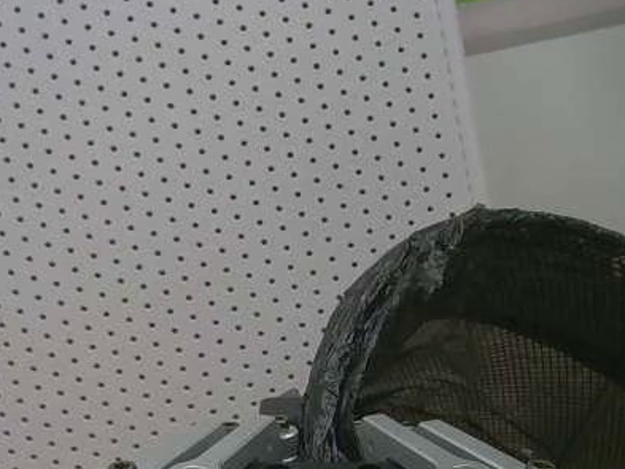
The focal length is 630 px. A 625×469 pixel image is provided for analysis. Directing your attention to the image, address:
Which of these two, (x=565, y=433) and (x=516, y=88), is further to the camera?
(x=516, y=88)

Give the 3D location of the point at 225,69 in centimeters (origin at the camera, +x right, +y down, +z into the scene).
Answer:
(-6.8, -12.7, 48.7)

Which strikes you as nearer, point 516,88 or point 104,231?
point 104,231

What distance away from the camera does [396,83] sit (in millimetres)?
497

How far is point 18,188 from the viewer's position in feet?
1.57

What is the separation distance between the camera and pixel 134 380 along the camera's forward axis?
1.601 feet

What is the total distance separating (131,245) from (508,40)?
77.6cm

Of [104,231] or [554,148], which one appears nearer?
[104,231]

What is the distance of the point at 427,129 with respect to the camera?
50.0cm

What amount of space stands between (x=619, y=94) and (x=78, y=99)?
88.7 centimetres

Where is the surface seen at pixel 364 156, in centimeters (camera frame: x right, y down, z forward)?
(4.0, -6.0, 49.7)

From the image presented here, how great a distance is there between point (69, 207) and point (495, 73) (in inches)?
30.24

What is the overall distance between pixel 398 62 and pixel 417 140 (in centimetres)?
6.2

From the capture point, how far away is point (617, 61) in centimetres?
104.3

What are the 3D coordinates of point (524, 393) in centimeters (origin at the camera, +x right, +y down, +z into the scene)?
(9.9, 7.5, 29.6)

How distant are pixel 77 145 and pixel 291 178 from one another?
0.17m

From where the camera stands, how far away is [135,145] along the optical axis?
48.4 centimetres

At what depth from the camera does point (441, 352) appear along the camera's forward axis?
11.28 inches

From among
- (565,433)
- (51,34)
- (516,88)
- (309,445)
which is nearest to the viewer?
(309,445)

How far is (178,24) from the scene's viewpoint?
48.4 centimetres

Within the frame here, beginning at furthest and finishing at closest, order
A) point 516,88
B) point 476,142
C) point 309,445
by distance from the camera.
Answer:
1. point 516,88
2. point 476,142
3. point 309,445

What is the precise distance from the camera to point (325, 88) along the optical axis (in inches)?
19.42

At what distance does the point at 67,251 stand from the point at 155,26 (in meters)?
0.19
